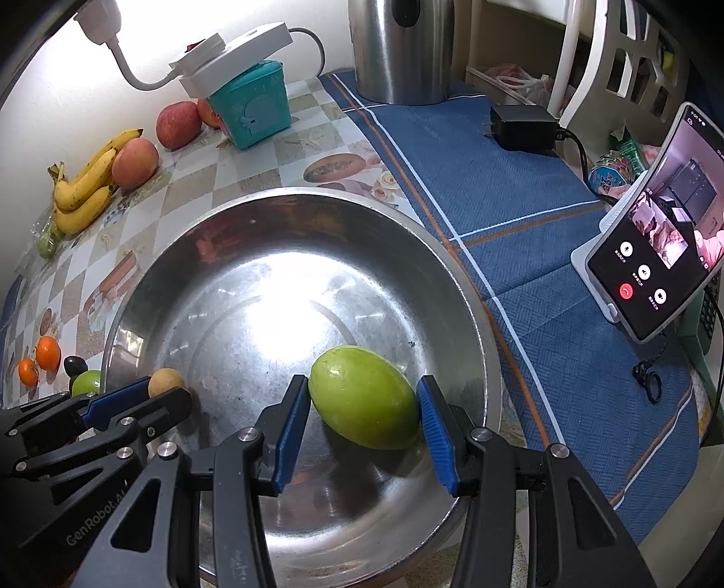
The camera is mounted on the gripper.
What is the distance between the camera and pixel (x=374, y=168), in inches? ~8.2 in
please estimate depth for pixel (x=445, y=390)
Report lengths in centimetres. ~12.8 cm
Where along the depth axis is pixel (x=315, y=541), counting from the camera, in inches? ~4.1 in
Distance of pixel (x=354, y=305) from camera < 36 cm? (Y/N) Y
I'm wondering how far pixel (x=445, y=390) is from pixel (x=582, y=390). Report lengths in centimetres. ~9.6 cm
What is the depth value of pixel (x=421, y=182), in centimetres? ~20.0 cm
